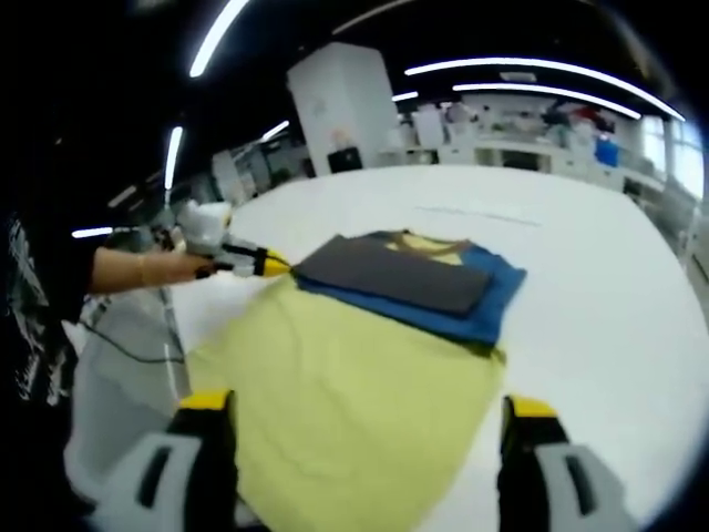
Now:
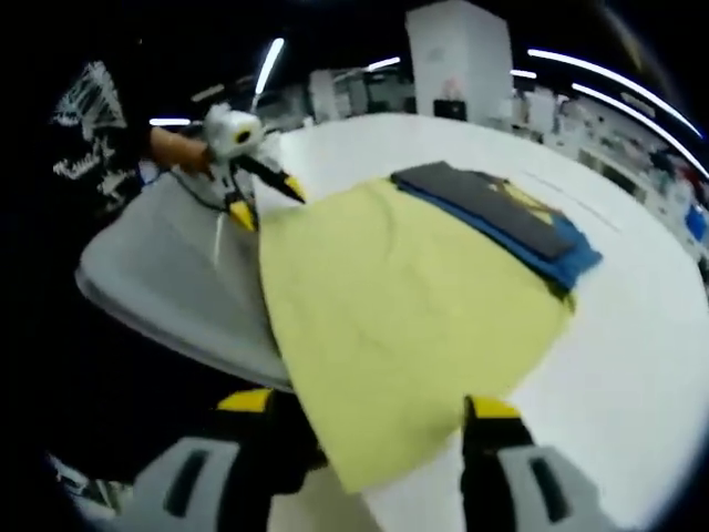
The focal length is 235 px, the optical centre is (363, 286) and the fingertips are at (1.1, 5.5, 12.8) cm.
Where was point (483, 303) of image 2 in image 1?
[401, 401]
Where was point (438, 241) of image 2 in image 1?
[342, 344]
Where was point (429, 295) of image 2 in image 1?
[346, 412]
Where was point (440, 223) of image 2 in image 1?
[343, 318]
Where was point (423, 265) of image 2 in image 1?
[333, 379]
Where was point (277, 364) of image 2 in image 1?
[243, 508]
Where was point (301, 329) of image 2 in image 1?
[251, 474]
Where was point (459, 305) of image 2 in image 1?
[377, 413]
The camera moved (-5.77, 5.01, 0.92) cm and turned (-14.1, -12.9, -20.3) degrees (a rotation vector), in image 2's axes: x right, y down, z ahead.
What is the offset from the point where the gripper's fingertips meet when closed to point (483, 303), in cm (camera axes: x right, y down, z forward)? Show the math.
In image 1: (401, 401)
Lens distortion: too large to triangulate
Depth: about 18.2 cm
Right of the camera: about 10.3 cm
Down from the camera: about 1.4 cm
Offset = (right, down, depth) - fingertips = (10.3, 1.4, 18.2) - (1.1, 5.5, 12.8) = (9.2, -4.1, 5.4) cm
Between the fingers? no
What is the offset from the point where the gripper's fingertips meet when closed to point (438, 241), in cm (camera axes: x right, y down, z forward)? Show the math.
In image 1: (342, 344)
Lens distortion: too large to triangulate
Depth: about 24.4 cm
Right of the camera: about 8.2 cm
Down from the camera: about -5.0 cm
Offset = (right, down, depth) - fingertips = (8.2, -5.0, 24.4) - (1.1, 5.5, 12.8) = (7.1, -10.5, 11.6) cm
Between the fingers? no
